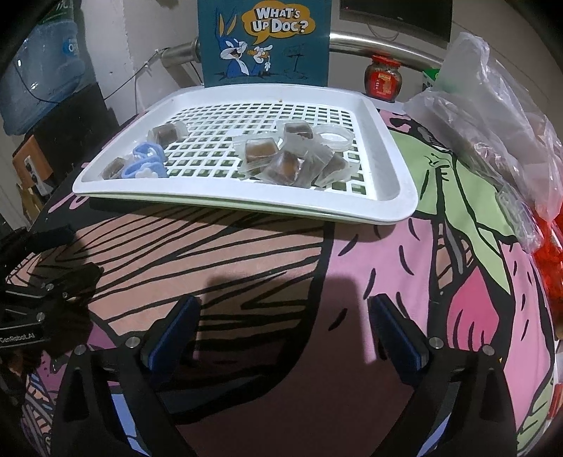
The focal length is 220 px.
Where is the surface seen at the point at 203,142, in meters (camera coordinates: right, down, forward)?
(-0.085, -0.100, 0.206)

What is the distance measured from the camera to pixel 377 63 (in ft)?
1.02

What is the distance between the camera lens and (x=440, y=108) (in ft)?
0.72

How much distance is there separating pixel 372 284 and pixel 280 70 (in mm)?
417

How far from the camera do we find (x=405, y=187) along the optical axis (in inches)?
4.89

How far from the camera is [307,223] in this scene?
0.15 m

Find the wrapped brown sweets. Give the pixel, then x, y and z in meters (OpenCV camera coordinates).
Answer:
(277, 162), at (-0.004, -0.048, 0.135)

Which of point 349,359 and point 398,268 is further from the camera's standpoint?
point 398,268

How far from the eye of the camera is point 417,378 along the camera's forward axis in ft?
0.18

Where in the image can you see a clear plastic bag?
(493, 116)

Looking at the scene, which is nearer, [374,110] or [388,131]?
[388,131]

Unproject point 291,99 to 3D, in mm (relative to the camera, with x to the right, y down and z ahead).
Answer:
(12, -201, 272)

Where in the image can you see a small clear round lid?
[333, 135]

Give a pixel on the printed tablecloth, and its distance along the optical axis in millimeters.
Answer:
(457,246), 134 millimeters

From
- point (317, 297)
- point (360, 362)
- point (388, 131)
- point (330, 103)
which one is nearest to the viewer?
point (360, 362)

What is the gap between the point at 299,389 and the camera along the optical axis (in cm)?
8.7

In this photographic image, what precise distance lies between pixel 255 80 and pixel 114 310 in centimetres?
44.7

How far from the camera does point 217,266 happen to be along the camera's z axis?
0.429ft

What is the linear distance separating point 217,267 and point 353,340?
0.09 m

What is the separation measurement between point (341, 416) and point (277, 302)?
0.07 metres

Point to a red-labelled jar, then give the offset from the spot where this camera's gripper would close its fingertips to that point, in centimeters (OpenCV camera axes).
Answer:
[381, 79], offset (20.2, -36.0, 19.6)

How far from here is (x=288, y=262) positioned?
0.13 meters
